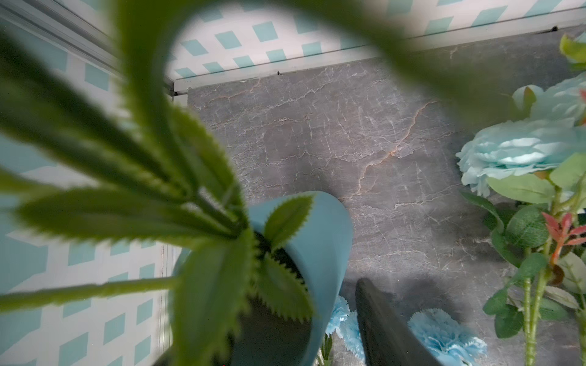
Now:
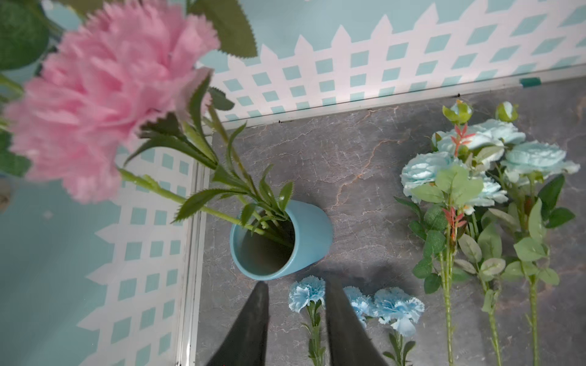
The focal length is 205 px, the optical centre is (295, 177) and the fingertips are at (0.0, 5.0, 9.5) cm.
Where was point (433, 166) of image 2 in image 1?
[550, 143]
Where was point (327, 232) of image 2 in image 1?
[347, 233]
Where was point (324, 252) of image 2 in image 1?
[341, 263]
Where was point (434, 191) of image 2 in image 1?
[536, 186]
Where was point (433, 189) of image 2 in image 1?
[536, 181]
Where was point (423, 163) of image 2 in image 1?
[528, 137]
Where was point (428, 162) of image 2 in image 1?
[539, 135]
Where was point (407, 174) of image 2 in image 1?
[488, 155]
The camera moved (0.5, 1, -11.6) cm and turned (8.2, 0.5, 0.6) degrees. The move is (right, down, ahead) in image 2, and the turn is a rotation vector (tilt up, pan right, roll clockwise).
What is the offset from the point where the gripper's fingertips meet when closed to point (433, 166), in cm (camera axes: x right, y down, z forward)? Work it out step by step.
In image 1: (550, 143)
Lens distortion: small
Without the rotation = (550, 143) rotated by (-8.2, -0.5, -0.6) degrees = (542, 170)
Parallax in x = 542 - 433 = 109 px
Pixels from centre = 542 - 295 = 247 px
Depth = (focal length × move right - pixels from centre × move ahead) / parallax = (205 × 0.5 - 247 × (-11.6)) / 109 = (102.5 - (-2865.2)) / 109 = 2967.7 / 109 = 27.2 cm
Right of the camera = (x - centre x) × depth / focal length = (433 - 295) × 27.2 / 205 = 18.3 cm
Down from the camera = (y - centre y) × depth / focal length = (166 - 177) × 27.2 / 205 = -1.5 cm
From the fingertips = (right, down, depth) - fingertips = (18.3, -1.5, 27.2) - (0.0, 5.0, 9.5) = (18.3, -6.5, 17.7) cm
Between the fingers? no
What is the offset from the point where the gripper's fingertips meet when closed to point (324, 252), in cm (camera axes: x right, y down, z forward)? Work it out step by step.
In image 1: (341, 263)
Lens distortion: small
Without the rotation = (341, 263) rotated by (-8.2, -0.5, -0.6) degrees = (344, 299)
Parallax in y = 299 - 252 = 47 px
Pixels from centre = 299 - 177 = 122 px
Depth = (focal length × move down - pixels from centre × move ahead) / parallax = (205 × 1 - 122 × (-11.6)) / 47 = (205 - (-1415.2)) / 47 = 1620.2 / 47 = 34.5 cm
Right of the camera ≈ 4.8 cm
Down from the camera ≈ 11.9 cm
From the fingertips = (right, down, depth) - fingertips = (4.8, 11.9, 34.5) - (0.0, 5.0, 9.5) = (4.8, 6.9, 25.0) cm
Between the fingers? no
